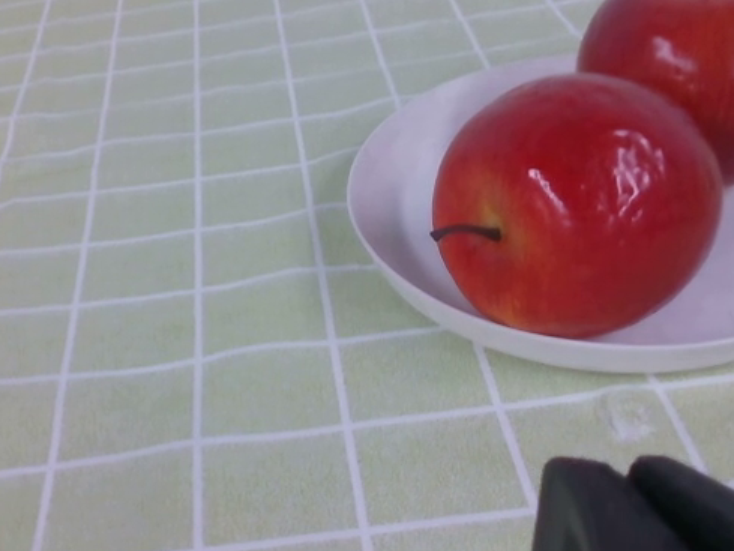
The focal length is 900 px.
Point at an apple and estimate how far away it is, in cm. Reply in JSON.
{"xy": [577, 194], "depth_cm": 25.1}
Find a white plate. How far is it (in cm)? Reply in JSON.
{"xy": [700, 329], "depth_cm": 29.5}
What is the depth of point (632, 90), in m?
0.266
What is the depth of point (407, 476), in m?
0.271
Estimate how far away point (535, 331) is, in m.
0.277
